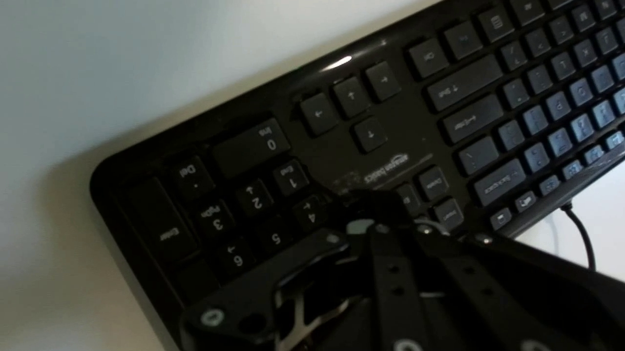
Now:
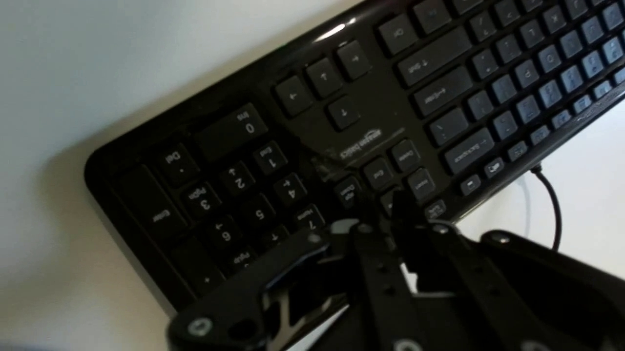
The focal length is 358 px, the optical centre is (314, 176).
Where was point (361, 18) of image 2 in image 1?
[391, 40]
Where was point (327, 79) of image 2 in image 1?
[354, 98]
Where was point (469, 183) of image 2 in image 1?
[500, 217]
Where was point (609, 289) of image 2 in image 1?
on the gripper
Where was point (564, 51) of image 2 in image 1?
[595, 86]
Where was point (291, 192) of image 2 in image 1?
[311, 216]
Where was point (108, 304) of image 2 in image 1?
[100, 333]
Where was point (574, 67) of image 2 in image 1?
[606, 102]
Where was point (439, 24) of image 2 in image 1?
[470, 50]
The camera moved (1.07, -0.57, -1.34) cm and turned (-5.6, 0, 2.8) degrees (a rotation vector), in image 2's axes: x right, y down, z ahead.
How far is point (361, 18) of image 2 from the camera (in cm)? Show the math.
In image 1: (391, 40)
Lens distortion: small
Corrected for the turn = (391, 40) rotated by (5.6, 0, -2.8) degrees = (386, -6)
Parallax in x = 386 - 361 = 25 px
Pixels from centre = 386 - 314 = 72 px
Depth = (focal length × move right - pixels from centre × move ahead) / parallax = (358 × 1.07 - 72 × (-1.34)) / 25 = (383.06 - (-96.48)) / 25 = 479.54 / 25 = 19.2 cm
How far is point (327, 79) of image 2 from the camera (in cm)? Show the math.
In image 1: (354, 98)
Lens distortion: small
Corrected for the turn = (354, 98) rotated by (5.6, 0, -2.8) degrees = (350, 59)
Parallax in x = 350 - 327 = 23 px
Pixels from centre = 350 - 314 = 36 px
Depth = (focal length × move right - pixels from centre × move ahead) / parallax = (358 × 1.07 - 36 × (-1.34)) / 23 = (383.06 - (-48.24)) / 23 = 431.3 / 23 = 18.8 cm
